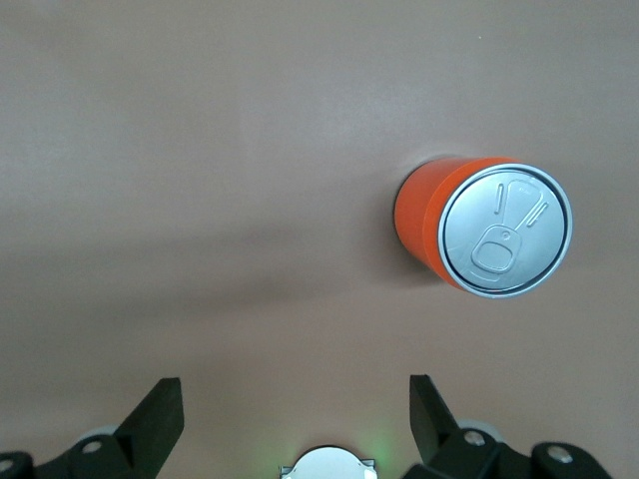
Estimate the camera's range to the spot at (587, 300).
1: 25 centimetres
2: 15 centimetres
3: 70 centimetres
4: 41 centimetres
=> 3
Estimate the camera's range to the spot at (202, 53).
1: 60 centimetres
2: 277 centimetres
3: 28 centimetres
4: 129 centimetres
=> 1
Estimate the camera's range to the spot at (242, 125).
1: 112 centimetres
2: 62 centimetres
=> 2
